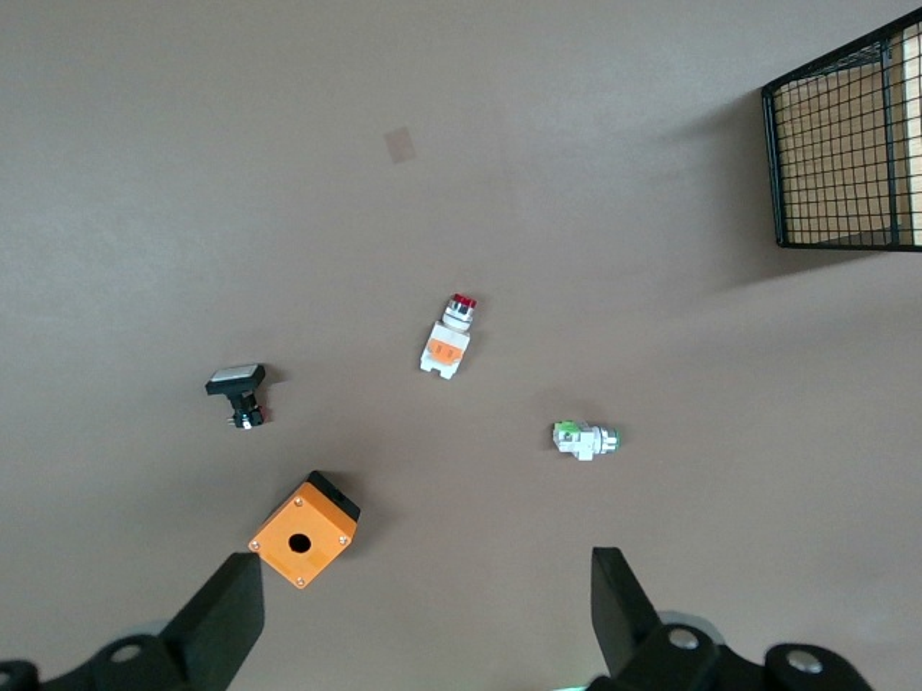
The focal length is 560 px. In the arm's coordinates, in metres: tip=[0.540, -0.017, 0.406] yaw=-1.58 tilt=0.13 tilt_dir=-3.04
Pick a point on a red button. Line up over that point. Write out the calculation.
Red button: pixel (450, 334)
Spot straight below the gripper: (448, 329)
Gap right in the image ≈ 0.001 m
Gap up in the image ≈ -0.005 m
Image right, in the arm's axes = (cos(yaw), sin(yaw)) = (cos(-1.58), sin(-1.58)) = (-0.009, -1.000)
Image up, in the arm's axes = (-sin(yaw), cos(yaw)) = (1.000, -0.009)
Move = gap right · image right + gap up · image up = 0.001 · (-0.009, -1.000) + (-0.005) · (1.000, -0.009) = (-0.005, -0.001) m
Target = tip + move = (0.540, -0.017) + (-0.005, -0.001) = (0.535, -0.018) m
Distance to move = √((-0.005)² + (-0.001)²) = 0.005 m
Already lined up (within 0.02 m)? 0.005 < 0.02, so yes
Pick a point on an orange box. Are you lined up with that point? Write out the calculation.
Orange box: pixel (303, 531)
Spot straight below the gripper: (448, 329)
Gap right in the image ≈ -0.148 m
Gap up in the image ≈ -0.191 m
Image right, in the arm's axes = (cos(yaw), sin(yaw)) = (cos(-1.58), sin(-1.58)) = (-0.009, -1.000)
Image up, in the arm's axes = (-sin(yaw), cos(yaw)) = (1.000, -0.009)
Move = gap right · image right + gap up · image up = -0.148 · (-0.009, -1.000) + (-0.191) · (1.000, -0.009) = (-0.190, 0.150) m
Target = tip + move = (0.540, -0.017) + (-0.190, 0.150) = (0.350, 0.133) m
Distance to move = √((-0.190)² + 0.150²) = 0.242 m
Lined up (within 0.02 m)? 0.242 ≥ 0.02, so no
